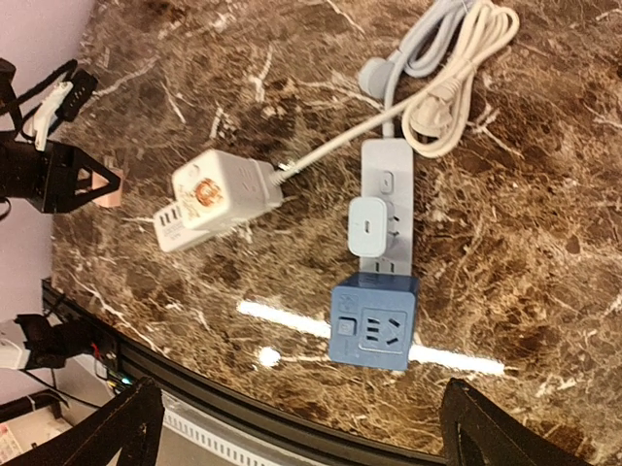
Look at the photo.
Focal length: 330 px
Prompt: If the image is covered over from the bottom upward, is the blue cube socket at pixel [372, 305] hidden before the plug at pixel [224, 189]?
Response: yes

Prompt: Measuring each object's horizontal distance from the right edge of the image, which is farther, the blue cube socket at pixel [372, 305] or the plug at pixel [224, 189]?
Response: the plug

Prompt: Suppose a gust pushed the plug at pixel [224, 189] rightward in the camera's view. Would that bring it nearer to the blue cube socket at pixel [372, 305] side to side?
Response: yes

